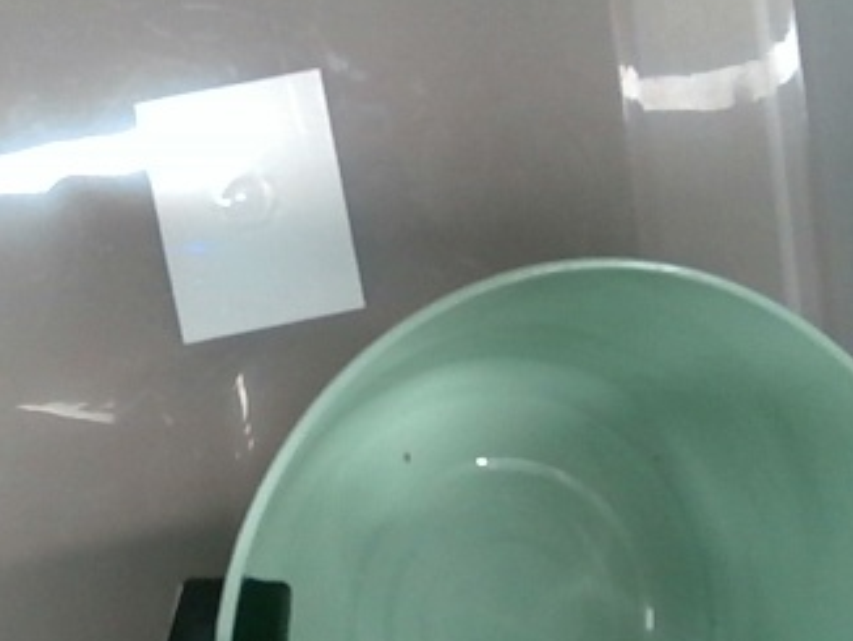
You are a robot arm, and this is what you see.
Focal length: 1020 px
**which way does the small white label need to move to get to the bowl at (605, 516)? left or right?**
right

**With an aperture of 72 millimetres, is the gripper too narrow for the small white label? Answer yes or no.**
no

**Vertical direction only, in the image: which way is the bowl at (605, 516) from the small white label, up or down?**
down

